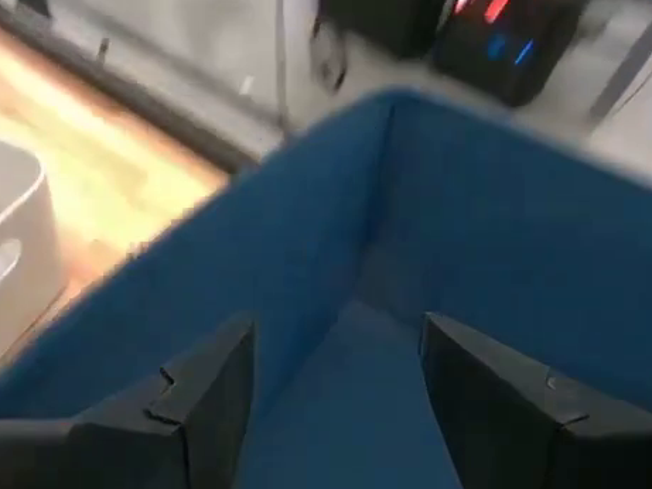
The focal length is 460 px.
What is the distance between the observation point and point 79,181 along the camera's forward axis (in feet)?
1.052

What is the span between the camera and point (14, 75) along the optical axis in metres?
0.386

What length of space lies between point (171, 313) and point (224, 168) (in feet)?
0.693

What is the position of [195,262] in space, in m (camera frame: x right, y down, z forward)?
(-0.044, 0.006, 0.154)

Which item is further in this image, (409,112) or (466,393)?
(409,112)

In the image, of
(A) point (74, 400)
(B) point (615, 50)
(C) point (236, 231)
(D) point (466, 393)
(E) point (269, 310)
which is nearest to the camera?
(D) point (466, 393)

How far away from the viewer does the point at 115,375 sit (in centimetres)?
13.8

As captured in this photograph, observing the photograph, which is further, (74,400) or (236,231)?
(236,231)

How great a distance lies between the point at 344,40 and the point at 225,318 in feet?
7.652

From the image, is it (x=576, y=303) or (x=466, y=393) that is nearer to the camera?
(x=466, y=393)

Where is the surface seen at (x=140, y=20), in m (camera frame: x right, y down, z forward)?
(-0.914, -1.105, 2.218)

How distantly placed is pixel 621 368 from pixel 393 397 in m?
0.109

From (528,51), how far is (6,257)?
2225 millimetres

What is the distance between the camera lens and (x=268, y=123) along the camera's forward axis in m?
1.888

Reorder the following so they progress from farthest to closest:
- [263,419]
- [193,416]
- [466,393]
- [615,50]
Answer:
[615,50], [263,419], [466,393], [193,416]

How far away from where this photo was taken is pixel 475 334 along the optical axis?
0.094m

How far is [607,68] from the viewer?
8.443ft

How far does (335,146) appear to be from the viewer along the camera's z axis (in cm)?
20.0

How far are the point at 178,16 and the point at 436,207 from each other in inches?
98.71

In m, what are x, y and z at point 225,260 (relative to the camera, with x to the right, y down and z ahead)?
(-0.037, 0.006, 0.167)

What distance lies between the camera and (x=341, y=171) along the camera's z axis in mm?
212

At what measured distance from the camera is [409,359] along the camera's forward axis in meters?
0.267
